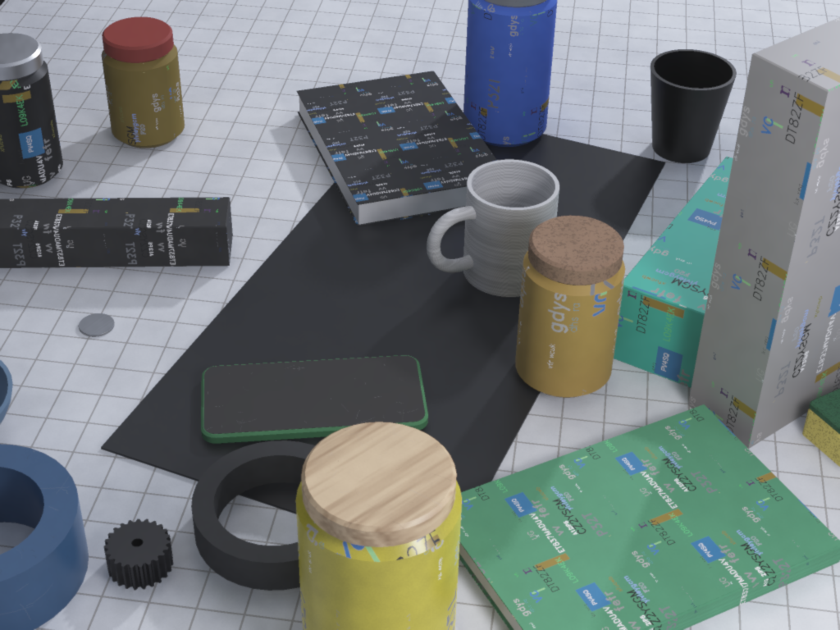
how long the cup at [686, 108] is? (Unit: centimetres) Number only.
9.7
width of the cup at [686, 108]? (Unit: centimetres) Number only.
6.1
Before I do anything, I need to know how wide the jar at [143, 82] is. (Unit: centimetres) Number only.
6.1
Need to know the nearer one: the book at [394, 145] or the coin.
coin
